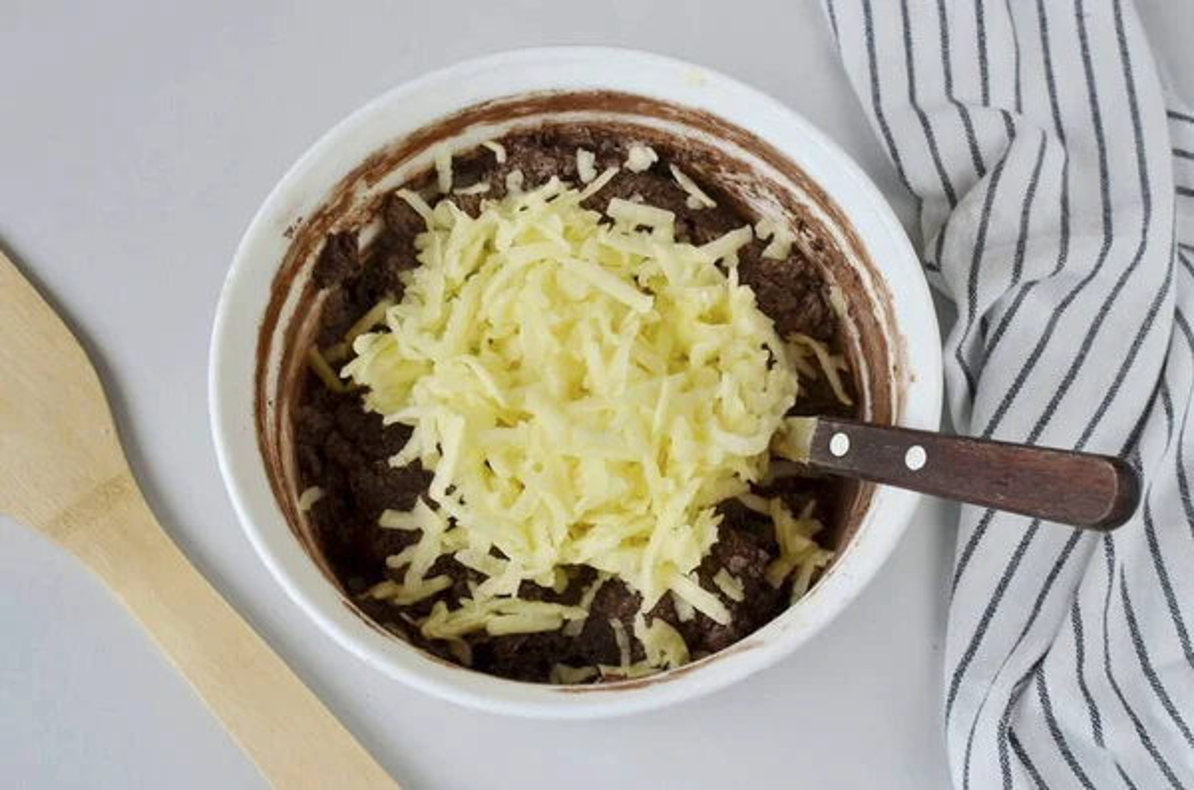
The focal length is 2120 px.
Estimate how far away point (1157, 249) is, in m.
0.75
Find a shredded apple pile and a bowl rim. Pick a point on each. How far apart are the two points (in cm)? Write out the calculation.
Shredded apple pile: at (580, 410), depth ≈ 68.9 cm
Bowl rim: at (514, 691), depth ≈ 66.8 cm
Difference across the image ≈ 9.1 cm
Depth difference = 68.9 − 66.8 = 2.1 cm
Straight-line distance = √(difference across the image² + depth difference²) = √(9.1² + 2.1²) = 9.3 cm
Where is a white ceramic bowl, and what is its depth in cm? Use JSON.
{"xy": [516, 78], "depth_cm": 71.8}
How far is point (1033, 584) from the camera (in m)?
0.74
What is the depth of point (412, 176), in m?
0.74
